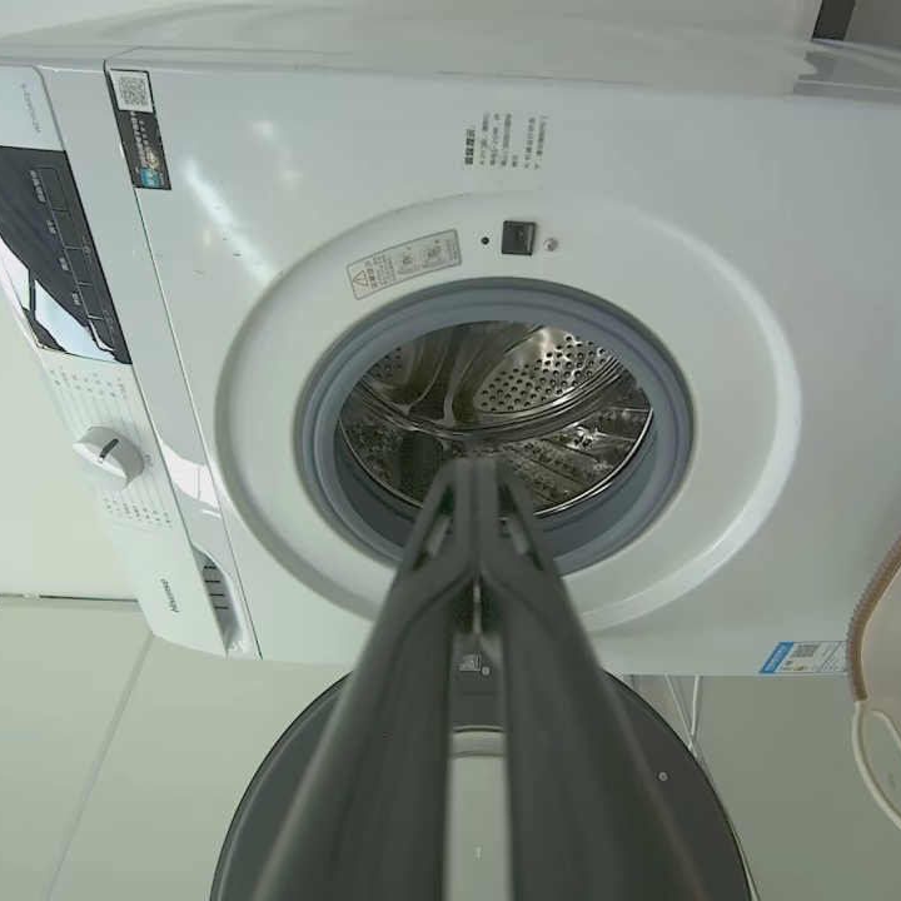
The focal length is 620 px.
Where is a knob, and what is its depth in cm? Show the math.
Pixel: (108, 454)
Opposite edges: (84, 434), (131, 481)
Size in pixels = sqrt((131 - 84)^2 + (481 - 434)^2) = 66 px
Real size: about 5.3 cm
Depth = focal length * real size / size in pixels = 620 * 5.3 / 66 = 49.8 cm
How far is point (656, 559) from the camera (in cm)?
62.4
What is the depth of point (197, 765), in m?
1.221
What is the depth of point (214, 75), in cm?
34.1
